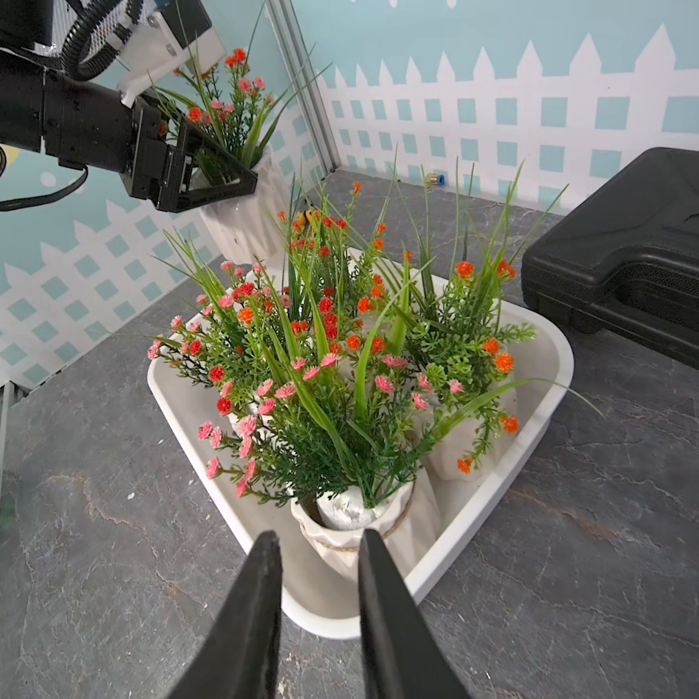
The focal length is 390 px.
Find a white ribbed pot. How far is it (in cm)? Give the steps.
Location: (406, 525)
Endpoints: (312, 546), (439, 515)
Size in the image = √((439 - 312)² + (546 - 515)²) = 131 px
Real size ≈ 8.2 cm
Distance from the camera = focal length × real size / size in the image = 390 × 8.2 / 131 = 24.4 cm
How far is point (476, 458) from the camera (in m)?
0.204
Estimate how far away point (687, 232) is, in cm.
29.5
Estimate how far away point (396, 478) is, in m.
0.222
